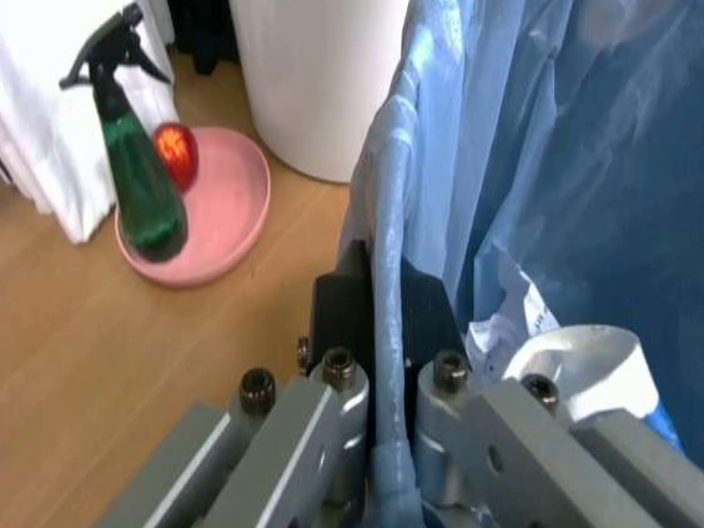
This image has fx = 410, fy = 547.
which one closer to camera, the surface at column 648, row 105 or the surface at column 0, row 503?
surface at column 648, row 105

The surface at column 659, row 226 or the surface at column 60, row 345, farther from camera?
surface at column 60, row 345

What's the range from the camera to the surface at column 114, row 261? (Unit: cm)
52.7

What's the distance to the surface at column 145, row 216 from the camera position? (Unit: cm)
48.0

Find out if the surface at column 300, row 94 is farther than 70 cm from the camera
no

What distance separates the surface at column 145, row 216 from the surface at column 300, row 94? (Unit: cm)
22.3

